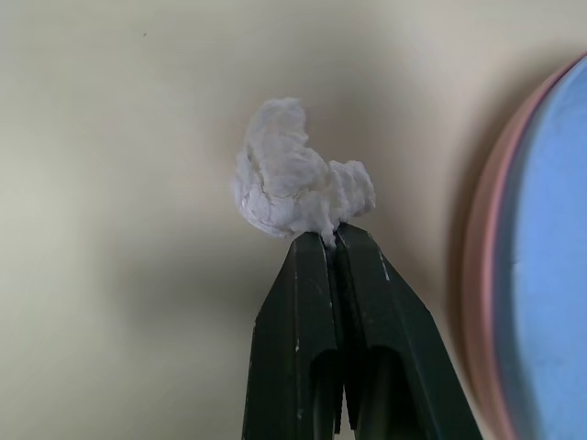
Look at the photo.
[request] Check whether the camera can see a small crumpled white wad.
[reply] Yes.
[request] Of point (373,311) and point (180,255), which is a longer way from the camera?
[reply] Point (180,255).
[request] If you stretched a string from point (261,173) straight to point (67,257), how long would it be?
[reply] 53 mm.
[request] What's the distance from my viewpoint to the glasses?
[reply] I can't tell, because I don't see any glasses.
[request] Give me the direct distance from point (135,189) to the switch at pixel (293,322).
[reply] This photo doesn't show any switch.
